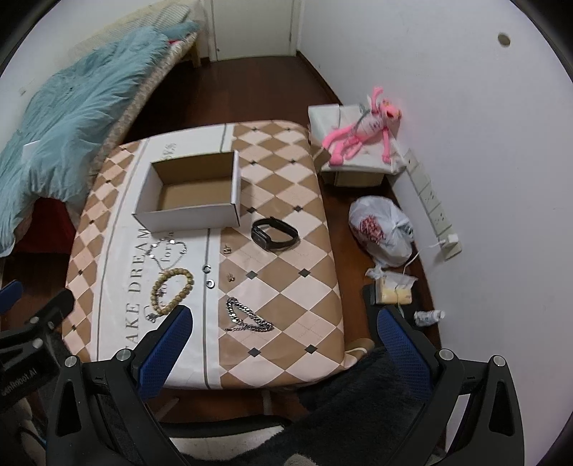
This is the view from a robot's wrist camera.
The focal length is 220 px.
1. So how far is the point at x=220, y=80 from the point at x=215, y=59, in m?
approximately 0.683 metres
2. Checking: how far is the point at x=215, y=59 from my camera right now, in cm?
approximately 169.2 centimetres
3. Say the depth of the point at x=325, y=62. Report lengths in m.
approximately 1.242 metres
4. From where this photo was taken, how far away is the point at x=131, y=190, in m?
approximately 0.405 metres
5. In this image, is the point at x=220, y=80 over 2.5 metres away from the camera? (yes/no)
no
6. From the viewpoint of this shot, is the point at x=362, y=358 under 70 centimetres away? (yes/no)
yes
